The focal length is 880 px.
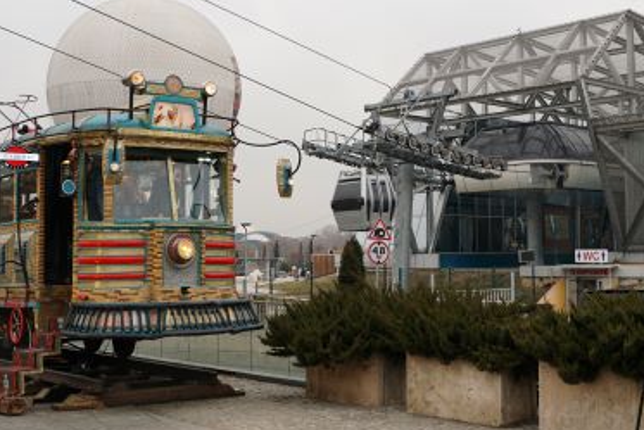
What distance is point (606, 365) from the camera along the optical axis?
10454 mm

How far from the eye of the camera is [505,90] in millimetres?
52481

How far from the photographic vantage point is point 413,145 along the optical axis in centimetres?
4480

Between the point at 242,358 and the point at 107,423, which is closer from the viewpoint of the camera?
the point at 107,423

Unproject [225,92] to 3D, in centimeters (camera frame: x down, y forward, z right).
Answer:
(-304, 2192, -238)

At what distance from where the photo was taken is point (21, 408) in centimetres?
1396

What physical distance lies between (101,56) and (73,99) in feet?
3.86

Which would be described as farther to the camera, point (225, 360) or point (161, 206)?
point (225, 360)

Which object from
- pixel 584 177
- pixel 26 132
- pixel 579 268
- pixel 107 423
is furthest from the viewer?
pixel 584 177

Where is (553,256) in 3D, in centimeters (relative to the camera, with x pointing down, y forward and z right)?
(287, 6011, 1597)

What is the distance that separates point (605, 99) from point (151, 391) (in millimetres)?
41273

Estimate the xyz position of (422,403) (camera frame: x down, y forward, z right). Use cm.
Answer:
(279, 1321, 150)

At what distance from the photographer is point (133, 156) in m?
14.9

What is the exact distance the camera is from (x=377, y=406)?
46.3ft

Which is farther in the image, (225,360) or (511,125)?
(511,125)

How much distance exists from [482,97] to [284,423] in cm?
4359

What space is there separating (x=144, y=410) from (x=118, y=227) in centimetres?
294

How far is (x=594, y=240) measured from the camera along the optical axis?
62781 millimetres

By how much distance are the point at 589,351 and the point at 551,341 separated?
2.04 feet

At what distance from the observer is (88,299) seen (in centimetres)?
1423

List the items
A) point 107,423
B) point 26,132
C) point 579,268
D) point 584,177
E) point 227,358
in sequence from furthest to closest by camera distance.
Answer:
point 584,177
point 579,268
point 227,358
point 26,132
point 107,423

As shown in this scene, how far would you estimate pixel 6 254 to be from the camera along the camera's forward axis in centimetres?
1647

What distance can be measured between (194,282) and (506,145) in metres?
47.0
